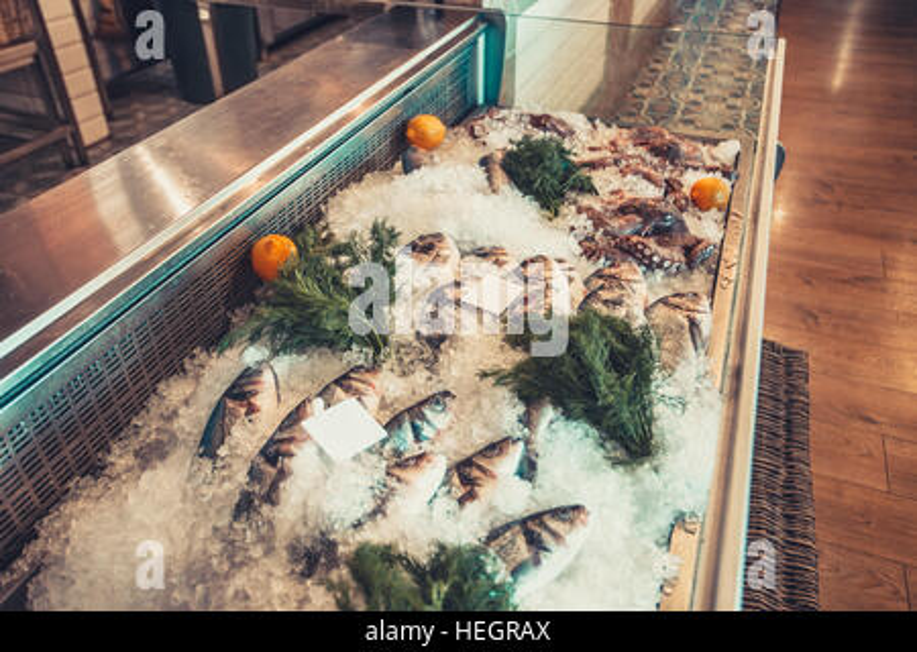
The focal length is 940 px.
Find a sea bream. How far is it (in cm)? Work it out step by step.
Pixel: (392, 498)
Endpoints: (298, 569), (445, 459)
Size in the image = sqrt((445 - 298)**2 + (569 - 459)**2) = 184 px
Actual size ~ 23.0 cm
Depth = focal length * actual size / size in the image = 940 * 23.0 / 184 = 117.5 cm
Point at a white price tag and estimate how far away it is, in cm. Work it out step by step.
Pixel: (345, 430)
Endpoints: (304, 428), (384, 428)
Size in the image = 384 - 304 = 80 px
Actual size ~ 10.5 cm
Depth = focal length * actual size / size in the image = 940 * 10.5 / 80 = 123.4 cm
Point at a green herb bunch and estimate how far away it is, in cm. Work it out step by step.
Pixel: (426, 581)
Endpoints: (335, 583), (510, 583)
Size in the image = 510 - 335 = 175 px
Actual size ~ 19.6 cm
Depth = focal length * actual size / size in the image = 940 * 19.6 / 175 = 105.3 cm
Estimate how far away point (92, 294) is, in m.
1.22
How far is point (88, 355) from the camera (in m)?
1.21
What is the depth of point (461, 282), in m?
1.48
